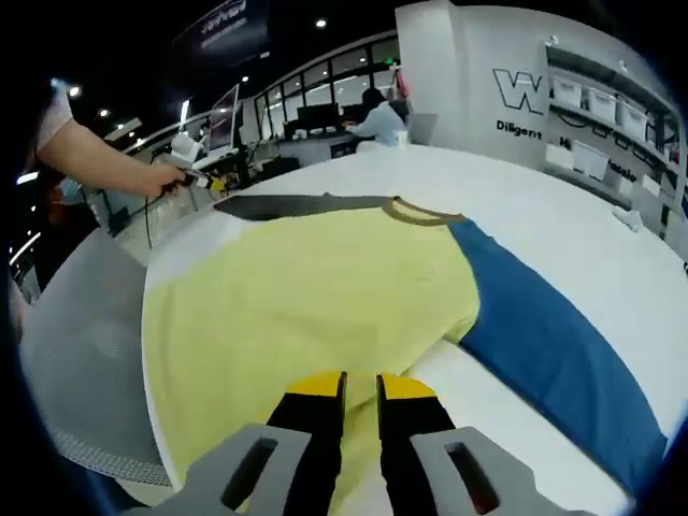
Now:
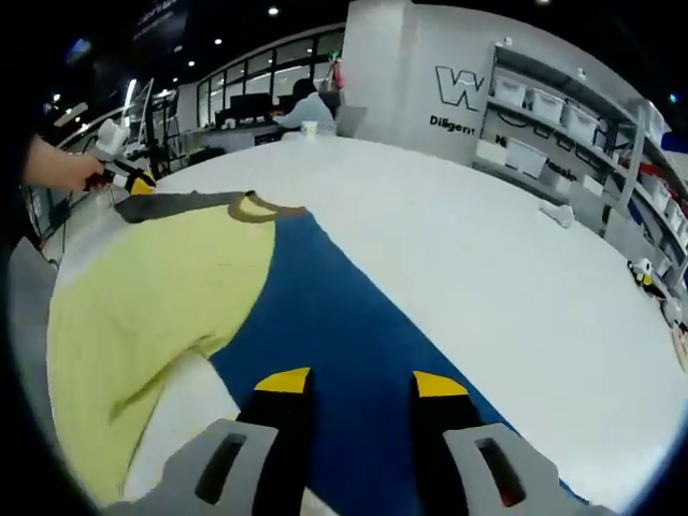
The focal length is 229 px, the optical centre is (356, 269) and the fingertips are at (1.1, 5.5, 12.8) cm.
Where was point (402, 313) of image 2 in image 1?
[577, 309]
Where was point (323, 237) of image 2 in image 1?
[490, 240]
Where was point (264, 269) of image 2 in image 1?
[467, 268]
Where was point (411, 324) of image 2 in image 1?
[585, 319]
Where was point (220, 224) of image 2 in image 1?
[386, 225]
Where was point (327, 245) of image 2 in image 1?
[498, 248]
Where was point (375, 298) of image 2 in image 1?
[558, 296]
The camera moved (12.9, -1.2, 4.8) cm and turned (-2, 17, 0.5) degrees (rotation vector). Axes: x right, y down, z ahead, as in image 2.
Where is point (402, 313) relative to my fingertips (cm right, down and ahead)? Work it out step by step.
In image 1: (577, 309)
Lens distortion: too large to triangulate
Estimated depth ≈ 17.8 cm
Right of the camera = (x - centre x) · depth / focal length = (402 - 356) · 17.8 / 229 = 3.6 cm
Down from the camera = (y - centre y) · depth / focal length = (313 - 269) · 17.8 / 229 = 3.4 cm
Offset = (right, down, depth) - fingertips = (3.6, 3.4, 17.8) - (1.1, 5.5, 12.8) = (2.5, -2.1, 5.0) cm
Between the fingers? no
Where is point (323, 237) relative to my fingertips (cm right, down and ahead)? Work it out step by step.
In image 1: (490, 240)
Lens distortion: too large to triangulate
Estimated depth ≈ 24.4 cm
Right of the camera ≈ -3.7 cm
Down from the camera ≈ -3.5 cm
Offset = (right, down, depth) - fingertips = (-3.7, -3.5, 24.4) - (1.1, 5.5, 12.8) = (-4.8, -9.0, 11.6) cm
Between the fingers? no
